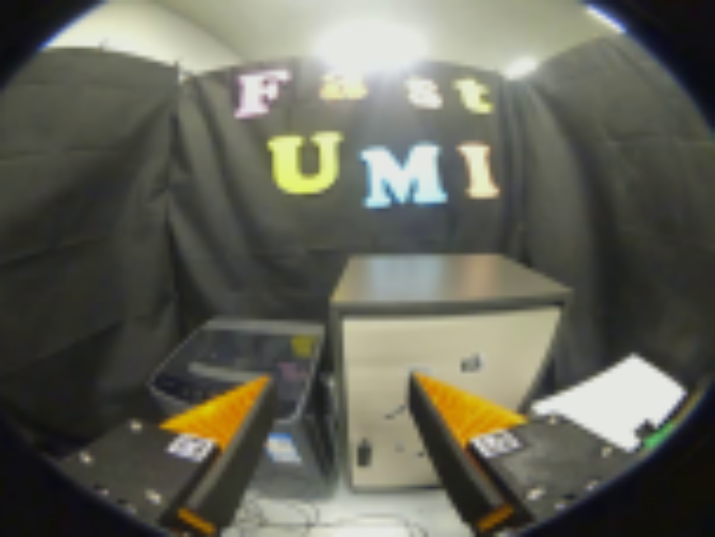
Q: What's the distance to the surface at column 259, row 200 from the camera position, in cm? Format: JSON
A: {"result_cm": 108.9}
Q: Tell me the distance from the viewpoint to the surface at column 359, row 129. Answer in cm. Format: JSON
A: {"result_cm": 108.7}
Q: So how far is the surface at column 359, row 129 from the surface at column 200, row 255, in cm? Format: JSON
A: {"result_cm": 93.5}
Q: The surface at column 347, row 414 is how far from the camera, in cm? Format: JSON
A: {"result_cm": 33.5}
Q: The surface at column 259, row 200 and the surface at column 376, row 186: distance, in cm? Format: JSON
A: {"result_cm": 50.8}
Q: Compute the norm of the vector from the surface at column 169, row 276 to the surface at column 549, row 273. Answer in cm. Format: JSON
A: {"result_cm": 157.8}
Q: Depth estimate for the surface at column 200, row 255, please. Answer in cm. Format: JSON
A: {"result_cm": 101.6}
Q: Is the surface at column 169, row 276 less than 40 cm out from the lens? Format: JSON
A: {"result": false}
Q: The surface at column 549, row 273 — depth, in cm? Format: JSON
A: {"result_cm": 95.1}
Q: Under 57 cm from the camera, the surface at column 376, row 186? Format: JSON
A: {"result": false}
